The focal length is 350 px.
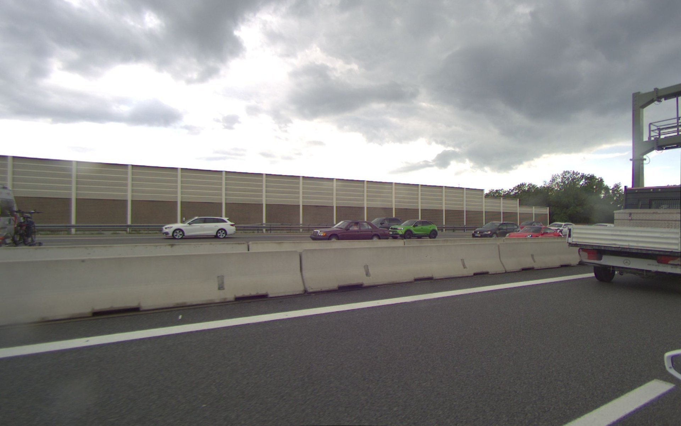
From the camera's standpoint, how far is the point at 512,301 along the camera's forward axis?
663cm

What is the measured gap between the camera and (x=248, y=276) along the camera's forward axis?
20.4 ft

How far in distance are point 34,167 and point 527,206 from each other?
6184cm

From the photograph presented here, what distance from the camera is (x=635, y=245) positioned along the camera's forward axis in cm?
555

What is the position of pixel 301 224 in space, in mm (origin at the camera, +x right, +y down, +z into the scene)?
(-4226, 916, 35743)

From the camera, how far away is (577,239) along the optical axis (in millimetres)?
6291

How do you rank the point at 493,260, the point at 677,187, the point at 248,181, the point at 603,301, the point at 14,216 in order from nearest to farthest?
the point at 603,301 → the point at 677,187 → the point at 493,260 → the point at 14,216 → the point at 248,181

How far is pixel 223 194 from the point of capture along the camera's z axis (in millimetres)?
34581

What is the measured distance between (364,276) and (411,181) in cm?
3865

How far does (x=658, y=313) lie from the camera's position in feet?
18.3

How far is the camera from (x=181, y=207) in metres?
32.8

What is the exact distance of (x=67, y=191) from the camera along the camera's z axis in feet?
95.8

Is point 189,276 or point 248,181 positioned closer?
point 189,276

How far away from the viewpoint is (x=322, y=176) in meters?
39.3

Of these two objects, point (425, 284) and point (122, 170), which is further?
point (122, 170)

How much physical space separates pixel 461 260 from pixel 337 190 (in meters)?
31.6

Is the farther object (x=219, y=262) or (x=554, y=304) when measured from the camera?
(x=554, y=304)

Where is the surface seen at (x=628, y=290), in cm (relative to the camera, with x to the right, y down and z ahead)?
(599, 151, 734)

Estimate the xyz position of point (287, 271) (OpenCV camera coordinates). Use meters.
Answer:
(-1.06, 1.01, 6.66)

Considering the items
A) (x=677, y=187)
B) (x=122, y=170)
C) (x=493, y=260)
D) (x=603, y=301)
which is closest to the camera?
(x=603, y=301)

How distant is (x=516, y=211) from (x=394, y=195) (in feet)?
77.6

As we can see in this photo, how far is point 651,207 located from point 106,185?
117ft

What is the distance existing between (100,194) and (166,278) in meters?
30.8
